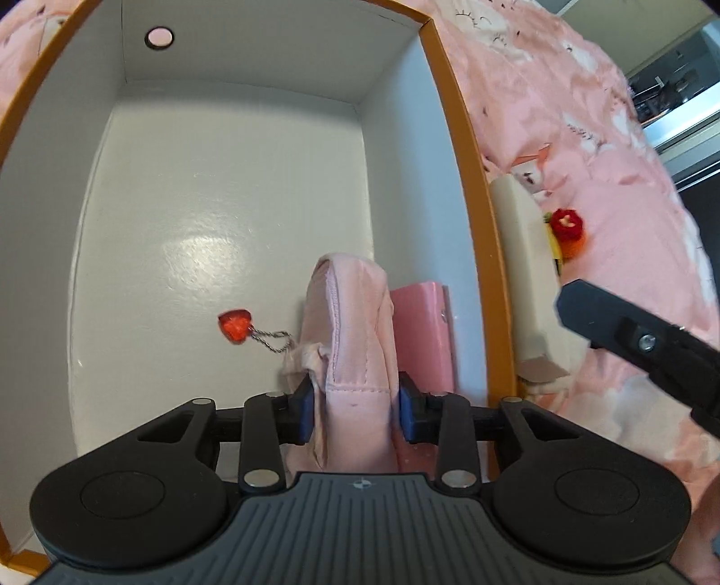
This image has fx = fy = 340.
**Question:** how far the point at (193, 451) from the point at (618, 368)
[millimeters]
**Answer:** It comes to 327 mm.

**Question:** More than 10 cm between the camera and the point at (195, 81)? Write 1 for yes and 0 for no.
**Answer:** 1

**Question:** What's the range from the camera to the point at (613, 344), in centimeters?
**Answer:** Close to 8.1 cm.

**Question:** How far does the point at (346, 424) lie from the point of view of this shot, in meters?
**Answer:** 0.119 m, roughly.

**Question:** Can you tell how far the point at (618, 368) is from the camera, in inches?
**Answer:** I'd estimate 9.3 in.

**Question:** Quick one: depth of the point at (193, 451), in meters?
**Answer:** About 0.064 m.

